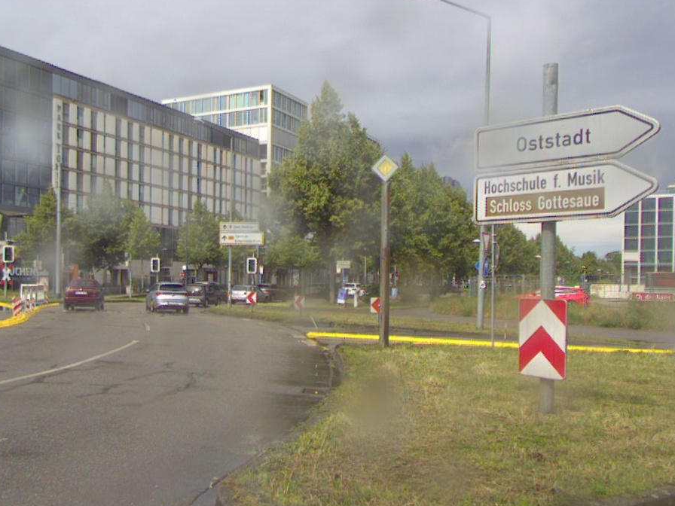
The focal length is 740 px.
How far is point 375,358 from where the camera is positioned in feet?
40.0

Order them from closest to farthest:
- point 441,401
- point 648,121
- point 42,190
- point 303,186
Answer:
point 648,121 → point 441,401 → point 303,186 → point 42,190

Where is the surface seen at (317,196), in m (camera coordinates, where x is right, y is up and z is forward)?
(-1.43, 3.48, 48.30)

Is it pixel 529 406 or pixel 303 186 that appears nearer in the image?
pixel 529 406

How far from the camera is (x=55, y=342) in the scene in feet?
87.3

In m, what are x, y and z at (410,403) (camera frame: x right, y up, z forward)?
(0.72, -1.49, 7.84)

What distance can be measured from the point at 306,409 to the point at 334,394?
69 centimetres

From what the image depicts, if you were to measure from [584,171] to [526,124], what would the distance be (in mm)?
761

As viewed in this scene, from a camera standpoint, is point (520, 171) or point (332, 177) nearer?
point (520, 171)

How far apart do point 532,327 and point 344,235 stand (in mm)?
41549

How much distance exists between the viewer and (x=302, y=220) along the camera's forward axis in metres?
50.9

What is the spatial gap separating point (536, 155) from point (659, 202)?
3.90ft

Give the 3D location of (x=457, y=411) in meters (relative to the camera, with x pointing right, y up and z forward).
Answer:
(1.12, -1.47, 7.46)

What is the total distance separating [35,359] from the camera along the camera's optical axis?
86.0ft

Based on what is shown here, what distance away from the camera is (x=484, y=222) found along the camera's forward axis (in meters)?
8.45

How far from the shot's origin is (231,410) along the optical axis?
1242 inches

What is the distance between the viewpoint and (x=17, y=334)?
2605 cm

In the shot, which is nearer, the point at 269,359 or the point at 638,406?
the point at 638,406

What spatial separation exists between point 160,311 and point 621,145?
27.8m

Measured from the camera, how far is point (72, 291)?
30993 millimetres

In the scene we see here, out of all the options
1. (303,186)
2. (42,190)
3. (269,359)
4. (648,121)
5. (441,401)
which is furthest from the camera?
(42,190)

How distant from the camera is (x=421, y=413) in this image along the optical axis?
7417 mm

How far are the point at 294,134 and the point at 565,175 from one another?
44989 millimetres
